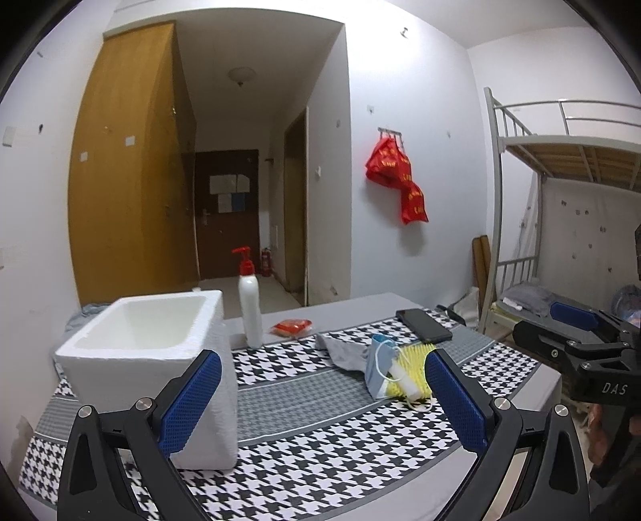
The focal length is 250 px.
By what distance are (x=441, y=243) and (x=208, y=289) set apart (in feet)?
9.785

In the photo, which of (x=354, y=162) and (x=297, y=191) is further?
(x=297, y=191)

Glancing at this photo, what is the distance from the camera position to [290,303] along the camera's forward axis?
278.6 cm

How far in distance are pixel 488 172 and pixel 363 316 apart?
238.2cm

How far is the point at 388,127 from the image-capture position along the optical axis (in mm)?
1438

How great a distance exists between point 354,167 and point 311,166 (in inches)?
28.95

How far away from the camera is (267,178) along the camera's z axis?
3.702 meters

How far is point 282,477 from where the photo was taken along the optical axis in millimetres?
203

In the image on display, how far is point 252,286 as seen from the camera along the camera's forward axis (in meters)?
0.450

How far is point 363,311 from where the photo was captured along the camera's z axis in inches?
25.86

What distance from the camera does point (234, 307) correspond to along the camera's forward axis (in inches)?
104.33

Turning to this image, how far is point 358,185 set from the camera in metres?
1.464

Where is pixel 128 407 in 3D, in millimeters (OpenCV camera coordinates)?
(-182, 121, 153)

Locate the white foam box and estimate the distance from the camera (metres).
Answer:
(140, 353), 0.156 metres

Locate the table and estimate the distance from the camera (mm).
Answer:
(321, 441), 260 mm

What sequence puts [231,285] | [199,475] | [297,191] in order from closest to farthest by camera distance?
[199,475]
[297,191]
[231,285]

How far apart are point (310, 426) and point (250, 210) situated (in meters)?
3.855

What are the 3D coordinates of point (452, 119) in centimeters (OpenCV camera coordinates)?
(116.6, -142.5, 163.5)

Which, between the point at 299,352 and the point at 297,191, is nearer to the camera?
the point at 299,352
